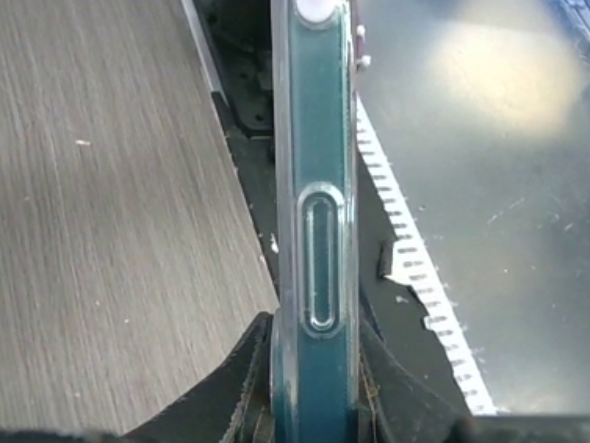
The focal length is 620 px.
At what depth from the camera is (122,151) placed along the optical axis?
404 mm

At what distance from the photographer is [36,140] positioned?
0.39 meters

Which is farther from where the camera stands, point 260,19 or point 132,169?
point 260,19

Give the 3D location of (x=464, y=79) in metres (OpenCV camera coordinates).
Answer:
(0.161, -0.135, 0.585)

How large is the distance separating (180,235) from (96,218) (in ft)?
0.17

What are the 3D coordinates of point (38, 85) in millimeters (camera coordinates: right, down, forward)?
(-164, -87, 407)

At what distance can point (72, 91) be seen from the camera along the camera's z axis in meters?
0.41

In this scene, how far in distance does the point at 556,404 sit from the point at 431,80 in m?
0.30

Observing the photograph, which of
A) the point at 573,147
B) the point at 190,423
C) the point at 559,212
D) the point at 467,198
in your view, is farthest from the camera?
the point at 573,147

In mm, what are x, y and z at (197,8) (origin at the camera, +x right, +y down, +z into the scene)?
(-75, -166, 494)

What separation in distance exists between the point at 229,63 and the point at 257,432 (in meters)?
0.42

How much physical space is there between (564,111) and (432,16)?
166 mm

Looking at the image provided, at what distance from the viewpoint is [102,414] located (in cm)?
31.3

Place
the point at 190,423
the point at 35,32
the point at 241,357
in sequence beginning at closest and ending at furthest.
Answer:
1. the point at 190,423
2. the point at 241,357
3. the point at 35,32

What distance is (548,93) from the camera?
628 millimetres

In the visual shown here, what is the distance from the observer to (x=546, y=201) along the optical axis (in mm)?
534

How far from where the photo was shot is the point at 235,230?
0.40 meters

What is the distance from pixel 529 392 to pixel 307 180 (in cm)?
38.5

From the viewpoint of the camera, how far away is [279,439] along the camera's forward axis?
9.0cm

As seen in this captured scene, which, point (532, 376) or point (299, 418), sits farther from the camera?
point (532, 376)

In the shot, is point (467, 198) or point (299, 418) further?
point (467, 198)

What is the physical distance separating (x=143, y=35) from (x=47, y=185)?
0.15 metres

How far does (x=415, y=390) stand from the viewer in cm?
9.5
